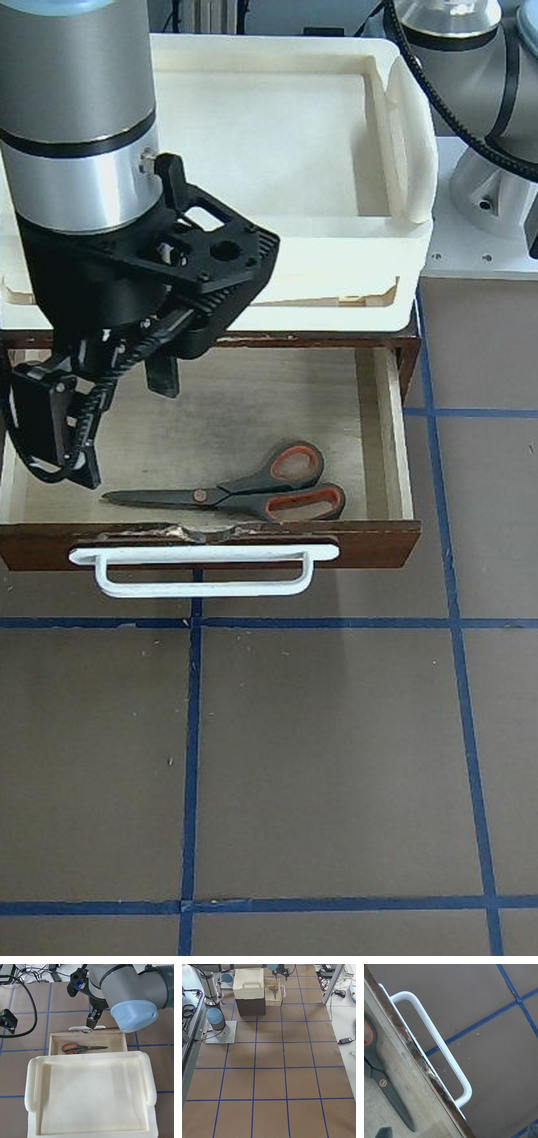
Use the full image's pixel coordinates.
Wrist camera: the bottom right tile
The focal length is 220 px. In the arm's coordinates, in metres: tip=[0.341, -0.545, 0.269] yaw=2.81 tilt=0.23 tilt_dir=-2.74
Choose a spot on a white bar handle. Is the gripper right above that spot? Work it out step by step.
White bar handle: at (446, 1052)
Going straight down, the gripper lands at: (433, 1099)
Offset right in the image ≈ 0.015 m
Offset up in the image ≈ 0.063 m
Image right, in the arm's axes = (cos(yaw), sin(yaw)) = (cos(2.81), sin(2.81)) = (-0.946, 0.326)
Image up, in the arm's axes = (-sin(yaw), cos(yaw)) = (-0.326, -0.946)
Move = offset right × image right + offset up × image up = 0.015 × (-0.946, 0.326) + 0.063 × (-0.326, -0.946) = (-0.035, -0.055) m
New position = tip + move = (0.341, -0.545) + (-0.035, -0.055) = (0.306, -0.600) m
Distance to move = √((-0.035)² + (-0.055)²) = 0.065 m
Lined up (within 0.02 m)? 0.065 ≥ 0.02, so no
